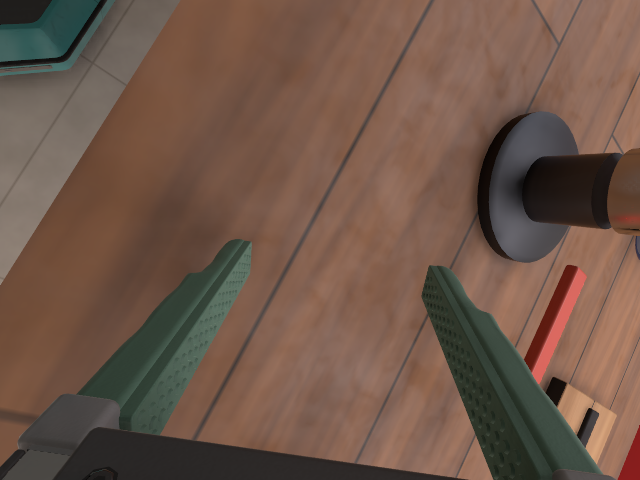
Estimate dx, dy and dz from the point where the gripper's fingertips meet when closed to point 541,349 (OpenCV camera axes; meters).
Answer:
(0.131, 0.055, 0.059)

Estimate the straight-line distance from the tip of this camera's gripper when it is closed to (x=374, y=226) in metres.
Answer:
0.071

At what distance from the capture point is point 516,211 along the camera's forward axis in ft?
0.901

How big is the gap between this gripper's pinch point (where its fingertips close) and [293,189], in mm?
57

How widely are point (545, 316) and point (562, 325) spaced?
1.3cm

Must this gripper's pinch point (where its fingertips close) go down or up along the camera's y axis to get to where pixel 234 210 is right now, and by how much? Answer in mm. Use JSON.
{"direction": "up", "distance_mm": 29}

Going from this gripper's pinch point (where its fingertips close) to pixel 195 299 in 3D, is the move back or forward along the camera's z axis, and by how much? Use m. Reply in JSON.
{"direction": "back", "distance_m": 0.055}

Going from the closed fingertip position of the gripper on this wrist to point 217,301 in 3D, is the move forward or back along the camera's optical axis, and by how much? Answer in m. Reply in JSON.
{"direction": "back", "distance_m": 0.046}

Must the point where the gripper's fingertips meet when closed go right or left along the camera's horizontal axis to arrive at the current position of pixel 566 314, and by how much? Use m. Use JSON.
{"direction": "right", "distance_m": 0.152}

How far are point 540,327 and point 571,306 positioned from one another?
26mm

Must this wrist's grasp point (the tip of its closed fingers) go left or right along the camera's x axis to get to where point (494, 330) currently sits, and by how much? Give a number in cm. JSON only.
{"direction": "right", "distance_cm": 4.9}

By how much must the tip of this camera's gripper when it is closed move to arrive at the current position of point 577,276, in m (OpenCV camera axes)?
(0.158, 0.010, 0.065)

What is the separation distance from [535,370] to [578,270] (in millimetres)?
70

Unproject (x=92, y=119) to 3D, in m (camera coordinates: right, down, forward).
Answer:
(-0.511, -0.271, 0.808)

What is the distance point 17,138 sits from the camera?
2.469 ft

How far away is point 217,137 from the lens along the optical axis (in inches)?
6.93

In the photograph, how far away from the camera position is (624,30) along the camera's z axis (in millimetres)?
331

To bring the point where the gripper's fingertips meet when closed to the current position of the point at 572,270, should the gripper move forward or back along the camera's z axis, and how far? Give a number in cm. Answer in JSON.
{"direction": "forward", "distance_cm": 6.6}

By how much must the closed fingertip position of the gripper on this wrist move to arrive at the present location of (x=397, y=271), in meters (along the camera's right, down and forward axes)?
(0.044, 0.008, 0.077)

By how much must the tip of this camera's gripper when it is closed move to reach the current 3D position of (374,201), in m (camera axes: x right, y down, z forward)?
(0.026, -0.038, 0.059)
